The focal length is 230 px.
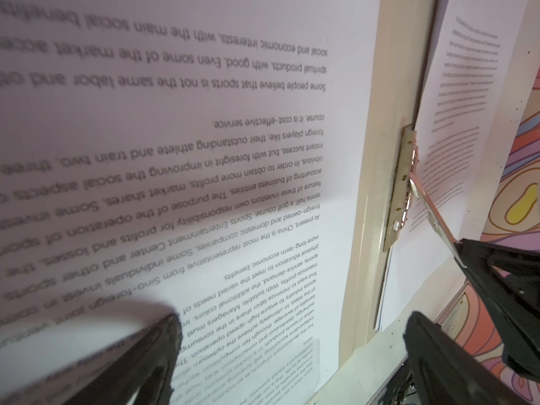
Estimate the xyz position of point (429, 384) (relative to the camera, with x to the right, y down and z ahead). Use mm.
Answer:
(55, 58, 73)

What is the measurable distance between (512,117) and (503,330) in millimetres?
397

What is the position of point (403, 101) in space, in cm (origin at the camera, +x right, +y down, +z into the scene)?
(9.1, -6.4, 14.6)

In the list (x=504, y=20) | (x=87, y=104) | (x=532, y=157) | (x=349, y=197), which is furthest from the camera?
(x=532, y=157)

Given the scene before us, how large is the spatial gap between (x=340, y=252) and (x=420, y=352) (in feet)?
0.267

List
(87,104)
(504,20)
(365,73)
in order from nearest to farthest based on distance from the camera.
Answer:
(87,104)
(365,73)
(504,20)

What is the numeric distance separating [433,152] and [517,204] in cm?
49.2

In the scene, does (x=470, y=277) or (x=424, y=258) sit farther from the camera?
(x=424, y=258)

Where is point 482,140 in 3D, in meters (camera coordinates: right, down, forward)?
(0.285, -0.078, 0.277)

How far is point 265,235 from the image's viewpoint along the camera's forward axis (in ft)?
0.375

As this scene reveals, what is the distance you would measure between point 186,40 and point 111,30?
19mm

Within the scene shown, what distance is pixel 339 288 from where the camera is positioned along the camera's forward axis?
16.9cm

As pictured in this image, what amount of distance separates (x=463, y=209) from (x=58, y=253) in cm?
43.5

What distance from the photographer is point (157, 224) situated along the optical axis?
0.278 ft

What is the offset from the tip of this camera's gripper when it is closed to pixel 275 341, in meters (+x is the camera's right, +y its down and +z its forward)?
(-0.003, 0.032, 0.049)

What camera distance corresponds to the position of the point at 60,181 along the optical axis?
0.222 feet

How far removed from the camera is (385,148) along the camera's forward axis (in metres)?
0.150

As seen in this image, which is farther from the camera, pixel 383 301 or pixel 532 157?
pixel 532 157

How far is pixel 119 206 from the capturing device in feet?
0.252

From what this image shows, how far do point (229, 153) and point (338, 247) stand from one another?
100 mm

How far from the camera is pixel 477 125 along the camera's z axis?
249 millimetres

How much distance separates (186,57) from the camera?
0.074m

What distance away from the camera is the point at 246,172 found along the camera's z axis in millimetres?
98

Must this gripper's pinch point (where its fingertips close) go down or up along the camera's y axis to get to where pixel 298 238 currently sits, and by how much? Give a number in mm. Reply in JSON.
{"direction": "up", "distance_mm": 31}

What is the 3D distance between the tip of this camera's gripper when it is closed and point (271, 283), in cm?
3.3

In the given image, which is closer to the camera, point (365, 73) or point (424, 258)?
point (365, 73)

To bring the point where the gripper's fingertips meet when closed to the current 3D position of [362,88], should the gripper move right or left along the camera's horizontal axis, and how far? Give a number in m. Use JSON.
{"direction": "right", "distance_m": 0.044}
